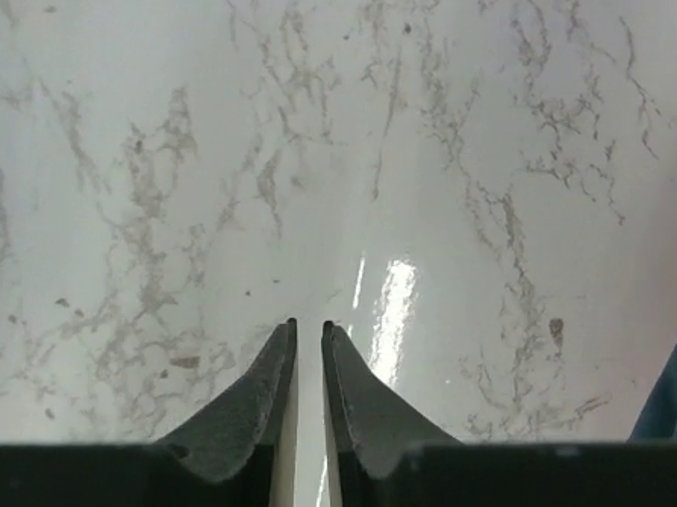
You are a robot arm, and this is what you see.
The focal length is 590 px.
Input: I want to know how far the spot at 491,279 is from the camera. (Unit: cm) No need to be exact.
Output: approximately 31 cm
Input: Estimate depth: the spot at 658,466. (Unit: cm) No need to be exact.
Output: approximately 3 cm
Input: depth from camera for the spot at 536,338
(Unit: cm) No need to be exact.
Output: approximately 30 cm
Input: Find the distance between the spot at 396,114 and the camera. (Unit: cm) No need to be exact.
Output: approximately 33 cm
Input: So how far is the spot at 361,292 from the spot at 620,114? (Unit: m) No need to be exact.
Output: approximately 0.16 m
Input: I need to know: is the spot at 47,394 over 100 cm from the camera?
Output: no
